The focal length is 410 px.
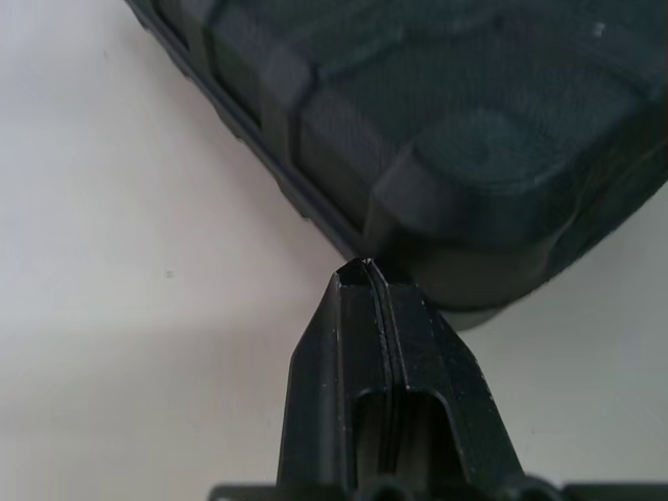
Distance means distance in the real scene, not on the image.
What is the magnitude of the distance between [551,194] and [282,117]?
0.201 ft

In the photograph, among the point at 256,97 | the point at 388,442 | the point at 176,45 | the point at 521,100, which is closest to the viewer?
the point at 388,442

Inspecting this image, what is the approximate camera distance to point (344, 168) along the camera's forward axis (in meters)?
0.09

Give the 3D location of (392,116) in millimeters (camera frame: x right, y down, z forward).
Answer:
(12, -28, 85)

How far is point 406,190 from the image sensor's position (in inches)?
2.99

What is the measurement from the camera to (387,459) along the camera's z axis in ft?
0.21

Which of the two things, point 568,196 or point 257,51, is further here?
point 257,51

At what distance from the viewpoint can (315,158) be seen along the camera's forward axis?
0.315 ft

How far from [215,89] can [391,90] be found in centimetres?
7.0

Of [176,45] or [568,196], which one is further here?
[176,45]

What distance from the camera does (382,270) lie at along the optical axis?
0.273 ft

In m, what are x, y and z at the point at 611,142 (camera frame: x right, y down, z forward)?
(0.056, -0.022, 0.082)

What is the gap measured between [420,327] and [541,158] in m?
0.04

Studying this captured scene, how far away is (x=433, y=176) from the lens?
7.3 cm

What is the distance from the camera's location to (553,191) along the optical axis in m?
0.07

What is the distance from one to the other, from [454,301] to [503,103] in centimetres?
4.3

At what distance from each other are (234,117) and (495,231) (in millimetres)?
91

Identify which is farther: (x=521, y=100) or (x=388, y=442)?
(x=521, y=100)

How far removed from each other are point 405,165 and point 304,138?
3.0 cm

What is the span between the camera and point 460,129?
3.10 inches

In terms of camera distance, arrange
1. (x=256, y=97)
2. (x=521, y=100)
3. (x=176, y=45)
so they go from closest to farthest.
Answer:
(x=521, y=100), (x=256, y=97), (x=176, y=45)

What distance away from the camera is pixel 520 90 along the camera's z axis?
0.09 m

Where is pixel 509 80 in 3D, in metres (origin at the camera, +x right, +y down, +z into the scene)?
(0.038, -0.037, 0.089)
